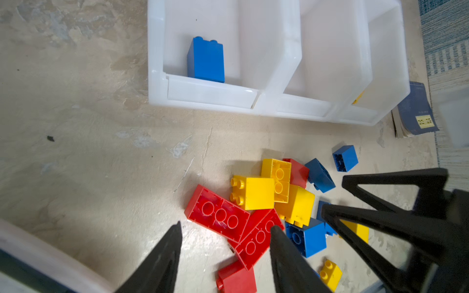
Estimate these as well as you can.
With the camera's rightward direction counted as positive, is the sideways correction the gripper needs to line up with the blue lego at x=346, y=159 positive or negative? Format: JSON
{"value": "positive"}

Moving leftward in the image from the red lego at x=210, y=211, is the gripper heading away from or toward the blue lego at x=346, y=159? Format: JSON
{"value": "away from"}

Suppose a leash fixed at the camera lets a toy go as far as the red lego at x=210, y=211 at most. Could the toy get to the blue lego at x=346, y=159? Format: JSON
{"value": "no"}

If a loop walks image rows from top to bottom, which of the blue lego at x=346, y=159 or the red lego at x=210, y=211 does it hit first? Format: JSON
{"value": "the blue lego"}

